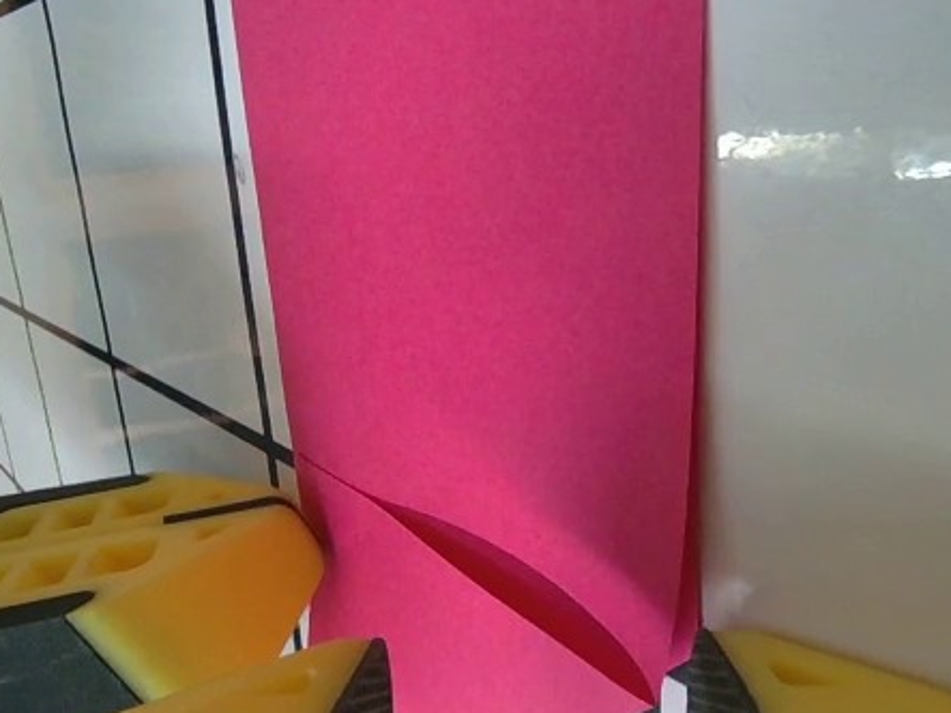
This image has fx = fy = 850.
The approach-axis offset between the TCP and the paper located at (469,18) is 41 mm.
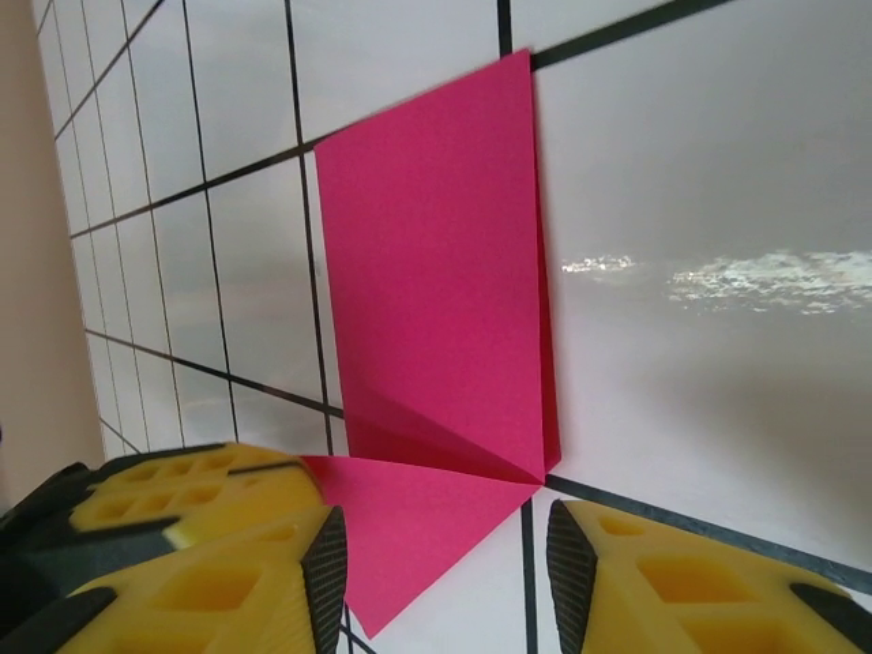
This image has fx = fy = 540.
The approach-axis offset between the TCP and the paper located at (433,241) is 81 mm.
